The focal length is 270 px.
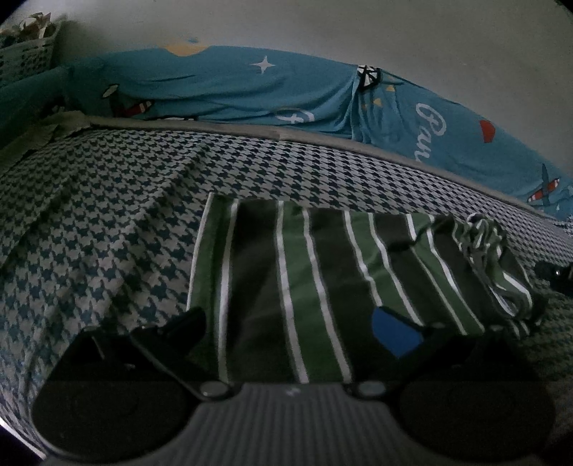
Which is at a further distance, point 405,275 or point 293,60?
point 293,60

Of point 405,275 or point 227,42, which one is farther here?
point 227,42

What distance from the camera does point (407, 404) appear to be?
51 millimetres

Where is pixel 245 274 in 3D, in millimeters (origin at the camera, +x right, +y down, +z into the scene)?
(-37, 22, 209)

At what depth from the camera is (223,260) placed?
213 mm

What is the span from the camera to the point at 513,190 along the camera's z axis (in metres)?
0.511

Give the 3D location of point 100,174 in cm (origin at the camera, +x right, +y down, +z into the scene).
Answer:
(-26.8, -10.1, 29.3)

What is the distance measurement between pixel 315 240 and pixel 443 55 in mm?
591

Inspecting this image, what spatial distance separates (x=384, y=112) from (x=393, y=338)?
483 millimetres

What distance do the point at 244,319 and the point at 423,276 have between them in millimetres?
177

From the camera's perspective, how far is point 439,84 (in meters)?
0.479

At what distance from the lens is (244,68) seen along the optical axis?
426 mm

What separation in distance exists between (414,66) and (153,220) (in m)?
0.617

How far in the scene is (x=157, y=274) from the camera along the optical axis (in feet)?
0.648

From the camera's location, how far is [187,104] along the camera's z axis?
44.7 cm

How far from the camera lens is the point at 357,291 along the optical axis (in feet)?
0.702

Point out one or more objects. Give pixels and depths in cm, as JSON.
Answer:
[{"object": "bed", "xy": [107, 215], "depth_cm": 24.0}]

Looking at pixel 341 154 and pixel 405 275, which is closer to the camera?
pixel 405 275
